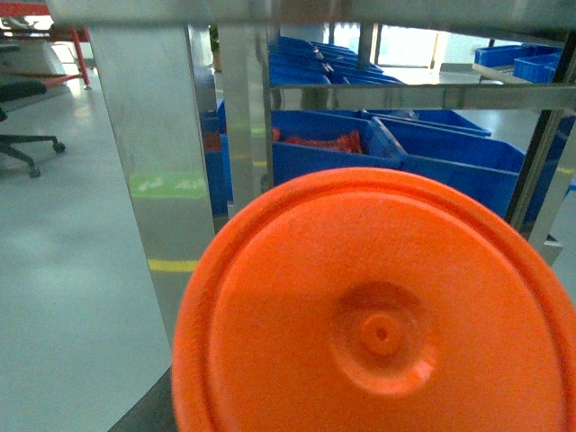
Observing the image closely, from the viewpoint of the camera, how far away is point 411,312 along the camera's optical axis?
7.3 centimetres

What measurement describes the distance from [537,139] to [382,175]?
2.833 ft

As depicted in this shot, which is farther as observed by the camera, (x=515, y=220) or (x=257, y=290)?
(x=515, y=220)

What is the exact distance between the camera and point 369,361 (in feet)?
0.23

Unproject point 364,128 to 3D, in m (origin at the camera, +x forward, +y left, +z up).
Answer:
(1.096, -0.205, 0.291)

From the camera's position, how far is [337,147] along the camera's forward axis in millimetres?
1006

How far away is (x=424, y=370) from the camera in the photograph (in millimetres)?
69

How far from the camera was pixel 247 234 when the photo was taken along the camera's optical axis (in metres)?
0.07

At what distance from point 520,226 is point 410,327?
87.6 centimetres

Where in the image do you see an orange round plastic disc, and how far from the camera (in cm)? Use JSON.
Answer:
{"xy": [378, 315], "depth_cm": 7.3}

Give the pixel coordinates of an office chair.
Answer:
(26, 139)

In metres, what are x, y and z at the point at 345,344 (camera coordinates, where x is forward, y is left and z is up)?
(0.071, -0.010, -0.024)

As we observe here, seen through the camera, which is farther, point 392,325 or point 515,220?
point 515,220

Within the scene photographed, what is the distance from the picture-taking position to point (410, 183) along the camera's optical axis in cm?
7.1

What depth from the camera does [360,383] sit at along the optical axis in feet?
0.23

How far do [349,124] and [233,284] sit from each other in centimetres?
108.7

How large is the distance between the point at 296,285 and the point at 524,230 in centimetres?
88.0

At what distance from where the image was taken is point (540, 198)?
2.456 ft
